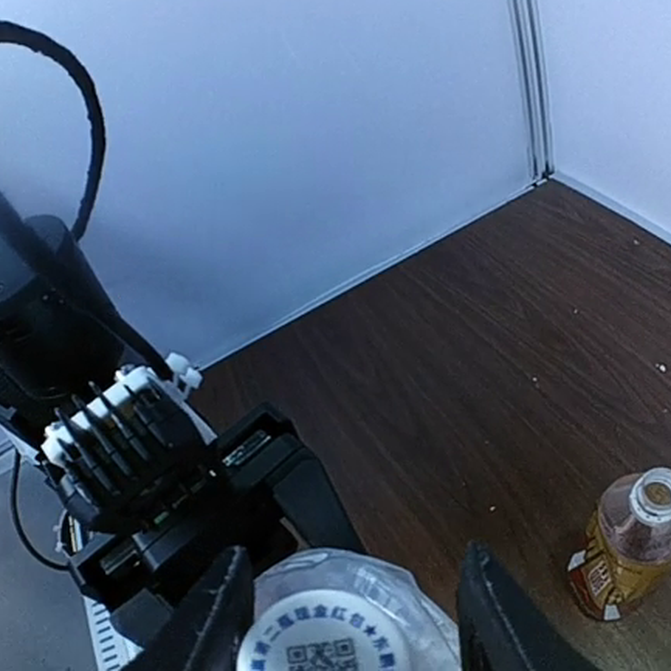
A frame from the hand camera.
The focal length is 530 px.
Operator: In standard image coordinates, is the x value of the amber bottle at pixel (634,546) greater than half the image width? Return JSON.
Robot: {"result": "yes"}
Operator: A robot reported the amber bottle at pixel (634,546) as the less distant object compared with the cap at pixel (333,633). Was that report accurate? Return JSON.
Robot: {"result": "no"}
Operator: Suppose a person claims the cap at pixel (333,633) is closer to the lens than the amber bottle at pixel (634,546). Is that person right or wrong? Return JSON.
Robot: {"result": "right"}
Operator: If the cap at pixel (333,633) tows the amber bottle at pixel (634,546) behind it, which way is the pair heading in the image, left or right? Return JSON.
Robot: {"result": "left"}
